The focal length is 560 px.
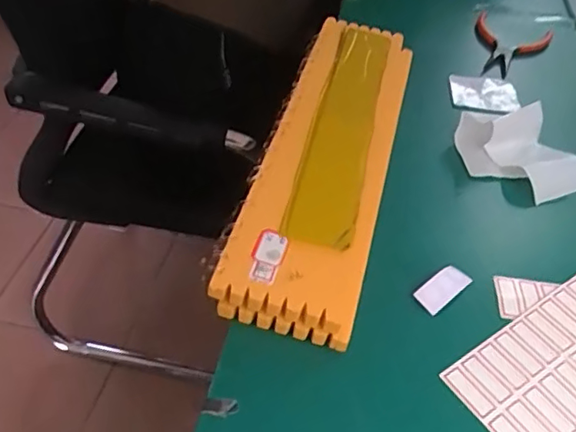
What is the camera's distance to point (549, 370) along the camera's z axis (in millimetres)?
334

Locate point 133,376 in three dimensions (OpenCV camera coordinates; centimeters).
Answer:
(-30.7, 31.9, 110.5)

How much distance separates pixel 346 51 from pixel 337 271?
25.3 cm

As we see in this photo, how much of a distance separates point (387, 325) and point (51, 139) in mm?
584

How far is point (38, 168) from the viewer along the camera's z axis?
0.82 m

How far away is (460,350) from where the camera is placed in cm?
34.0

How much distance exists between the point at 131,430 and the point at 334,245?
84.6cm

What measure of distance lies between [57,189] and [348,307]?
660 mm

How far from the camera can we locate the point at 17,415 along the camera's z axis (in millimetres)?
1042

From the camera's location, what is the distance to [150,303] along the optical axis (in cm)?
132.7

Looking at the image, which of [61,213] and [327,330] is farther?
[61,213]

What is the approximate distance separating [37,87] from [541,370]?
64.8 cm

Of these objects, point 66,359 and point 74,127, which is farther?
point 66,359

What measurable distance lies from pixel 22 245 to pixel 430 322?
3.961ft

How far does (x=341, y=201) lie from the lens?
37.6 cm

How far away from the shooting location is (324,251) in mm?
350

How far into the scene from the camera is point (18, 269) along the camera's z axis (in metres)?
1.28

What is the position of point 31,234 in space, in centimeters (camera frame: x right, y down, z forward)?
(-61.8, 4.4, 134.1)

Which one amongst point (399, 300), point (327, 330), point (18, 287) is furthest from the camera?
point (18, 287)

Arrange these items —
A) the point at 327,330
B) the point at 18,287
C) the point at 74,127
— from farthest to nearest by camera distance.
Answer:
the point at 18,287 → the point at 74,127 → the point at 327,330

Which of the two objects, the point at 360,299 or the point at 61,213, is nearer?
the point at 360,299

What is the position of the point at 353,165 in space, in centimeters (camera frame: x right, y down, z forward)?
(4.8, -3.7, 40.8)

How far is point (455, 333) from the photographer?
0.35 meters
